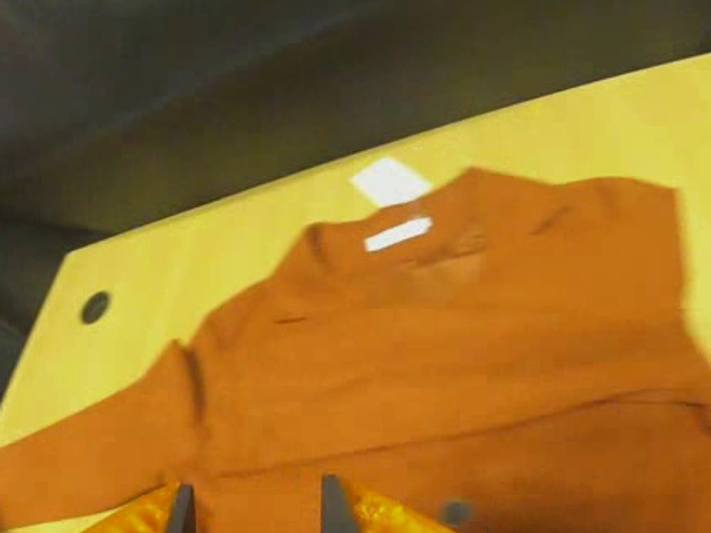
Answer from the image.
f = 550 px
### Is it the point at (264,93) or the orange long-sleeved garment at (480,359) that's farther from the camera?
The point at (264,93)

### Distance of the point at (653,15) from camera < 7 inches? Yes or no?
No

### From where this photo was taken, how far away is the outstretched sleeve at (65,459) in inches?
18.8 inches

### Let me know whether the point at (613,457) is farther from the camera than 19 inches. Yes or no?
No

